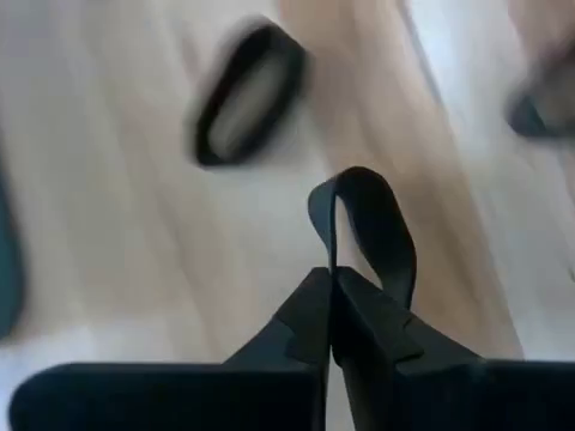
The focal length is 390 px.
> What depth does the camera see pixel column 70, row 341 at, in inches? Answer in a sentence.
The range from the camera to pixel column 70, row 341 is 7.5 inches.
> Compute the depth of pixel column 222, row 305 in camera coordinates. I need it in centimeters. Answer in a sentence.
From the lens, pixel column 222, row 305 is about 15.9 centimeters away.
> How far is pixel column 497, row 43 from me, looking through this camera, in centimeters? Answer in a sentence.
Pixel column 497, row 43 has a depth from the camera of 11.9 centimeters.
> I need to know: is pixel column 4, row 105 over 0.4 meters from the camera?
No
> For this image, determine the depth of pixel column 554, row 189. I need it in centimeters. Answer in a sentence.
Measured from the camera, pixel column 554, row 189 is 11.5 centimeters away.
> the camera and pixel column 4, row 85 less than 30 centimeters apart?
Yes
